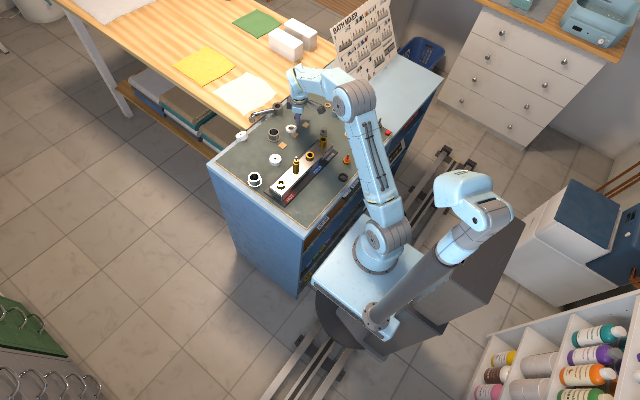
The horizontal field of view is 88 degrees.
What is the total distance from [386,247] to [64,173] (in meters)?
2.223

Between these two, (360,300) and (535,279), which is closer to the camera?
(360,300)

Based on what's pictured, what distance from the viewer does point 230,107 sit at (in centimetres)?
138.6

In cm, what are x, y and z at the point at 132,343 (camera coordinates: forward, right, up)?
(169.4, -95.9, -73.4)

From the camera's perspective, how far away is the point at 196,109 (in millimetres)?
1909

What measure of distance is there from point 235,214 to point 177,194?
2.953 ft

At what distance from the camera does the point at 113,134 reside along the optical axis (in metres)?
2.348

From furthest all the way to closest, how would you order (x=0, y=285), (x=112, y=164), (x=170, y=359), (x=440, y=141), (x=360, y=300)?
(x=440, y=141), (x=112, y=164), (x=0, y=285), (x=170, y=359), (x=360, y=300)

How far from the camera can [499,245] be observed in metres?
0.799

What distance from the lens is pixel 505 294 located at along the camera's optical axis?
1.996m

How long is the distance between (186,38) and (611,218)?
220.3 cm

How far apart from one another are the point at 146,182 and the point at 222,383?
52.28 inches

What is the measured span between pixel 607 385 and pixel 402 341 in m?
0.633

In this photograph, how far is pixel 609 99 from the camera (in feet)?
7.828

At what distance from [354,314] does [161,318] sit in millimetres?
1201

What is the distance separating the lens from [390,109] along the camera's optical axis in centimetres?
146.1

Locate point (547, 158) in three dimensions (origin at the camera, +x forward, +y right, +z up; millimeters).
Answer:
(2586, 1776, 324)

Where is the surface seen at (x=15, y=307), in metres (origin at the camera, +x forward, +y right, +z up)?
(1.523, -1.400, -0.494)

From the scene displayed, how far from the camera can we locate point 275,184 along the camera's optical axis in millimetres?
1148

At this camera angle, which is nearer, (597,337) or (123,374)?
(597,337)

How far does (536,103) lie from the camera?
226.8 centimetres

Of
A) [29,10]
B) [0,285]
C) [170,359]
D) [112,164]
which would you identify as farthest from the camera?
[29,10]
